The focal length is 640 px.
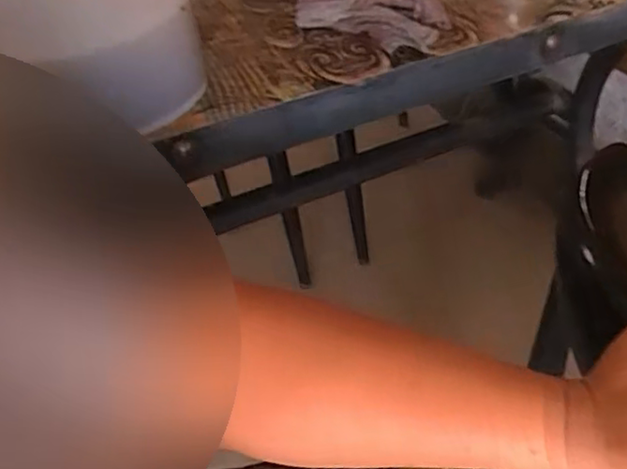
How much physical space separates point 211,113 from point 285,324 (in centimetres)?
30.6

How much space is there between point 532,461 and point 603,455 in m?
0.033

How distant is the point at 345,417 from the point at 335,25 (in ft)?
1.619

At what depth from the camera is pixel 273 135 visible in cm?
59.2

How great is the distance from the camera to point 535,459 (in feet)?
0.892

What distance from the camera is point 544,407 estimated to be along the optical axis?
279 millimetres

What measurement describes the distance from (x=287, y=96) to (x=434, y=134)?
670 millimetres

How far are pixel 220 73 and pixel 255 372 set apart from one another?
0.412m

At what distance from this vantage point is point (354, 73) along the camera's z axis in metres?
0.616

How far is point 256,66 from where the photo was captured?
2.142 ft

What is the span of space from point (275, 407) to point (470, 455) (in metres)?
0.095

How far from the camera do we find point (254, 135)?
588 mm

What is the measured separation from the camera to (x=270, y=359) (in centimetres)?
31.7

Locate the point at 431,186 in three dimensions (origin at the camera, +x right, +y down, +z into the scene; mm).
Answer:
(297, -116, 1544)

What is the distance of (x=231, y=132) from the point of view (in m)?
0.580

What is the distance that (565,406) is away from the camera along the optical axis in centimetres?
27.3

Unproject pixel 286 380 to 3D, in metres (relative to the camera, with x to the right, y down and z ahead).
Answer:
(-0.011, 0.071, 0.313)

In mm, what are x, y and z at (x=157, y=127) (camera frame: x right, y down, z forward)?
(-123, -87, 560)
